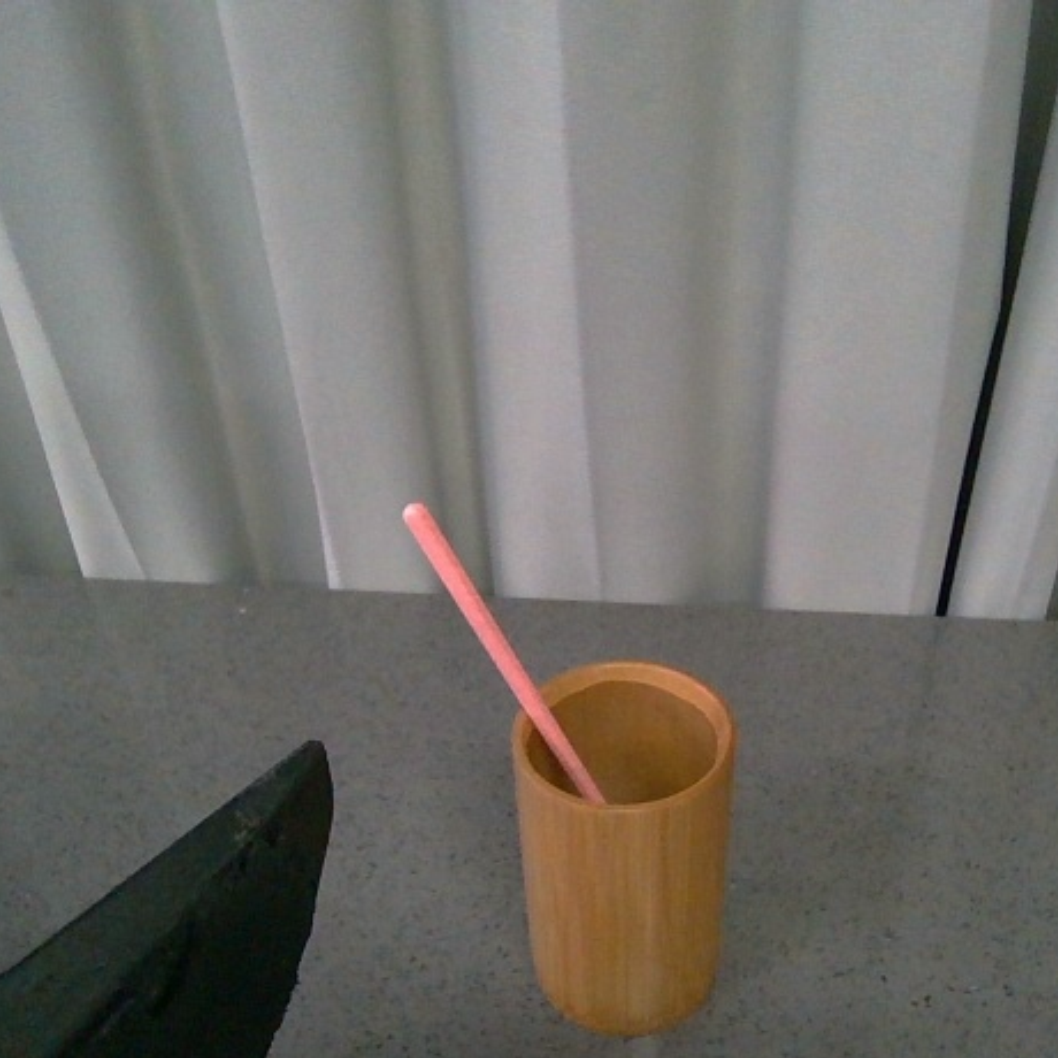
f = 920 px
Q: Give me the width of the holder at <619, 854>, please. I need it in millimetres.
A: 75mm
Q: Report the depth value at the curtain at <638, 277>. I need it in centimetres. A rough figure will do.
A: 52cm
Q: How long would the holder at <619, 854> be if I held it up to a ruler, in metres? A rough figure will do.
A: 0.15m
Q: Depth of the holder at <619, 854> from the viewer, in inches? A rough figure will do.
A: 12in
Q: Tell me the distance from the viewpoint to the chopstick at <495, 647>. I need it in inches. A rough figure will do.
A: 13in
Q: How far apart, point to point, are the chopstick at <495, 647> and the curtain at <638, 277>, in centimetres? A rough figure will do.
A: 28cm
